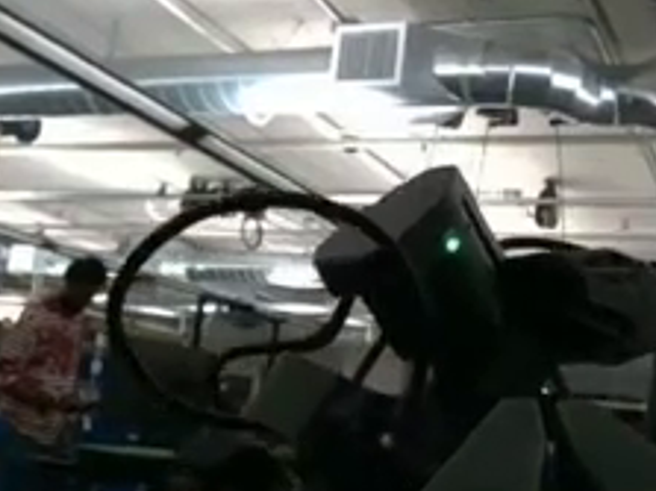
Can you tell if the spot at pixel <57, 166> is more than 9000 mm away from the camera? no
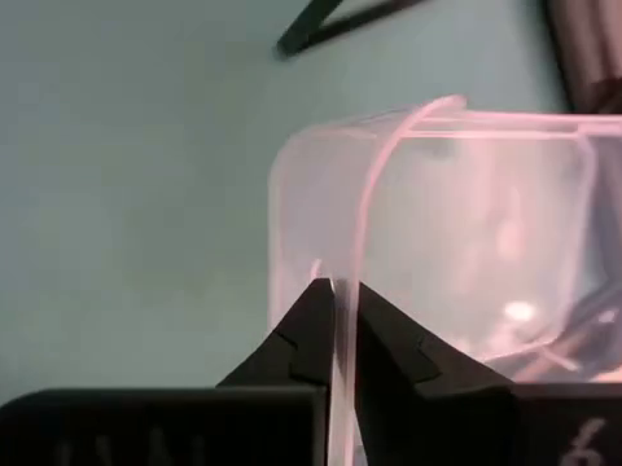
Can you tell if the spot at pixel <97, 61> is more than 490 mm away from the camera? no
